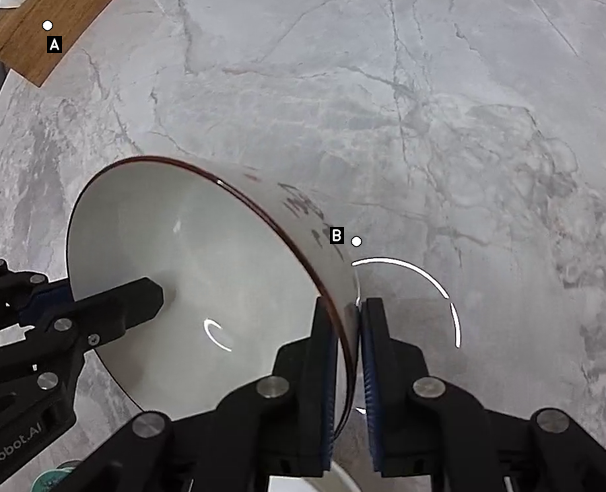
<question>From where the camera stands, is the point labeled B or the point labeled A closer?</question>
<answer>The point labeled B.</answer>
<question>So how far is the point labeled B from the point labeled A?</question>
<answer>0.469m.</answer>
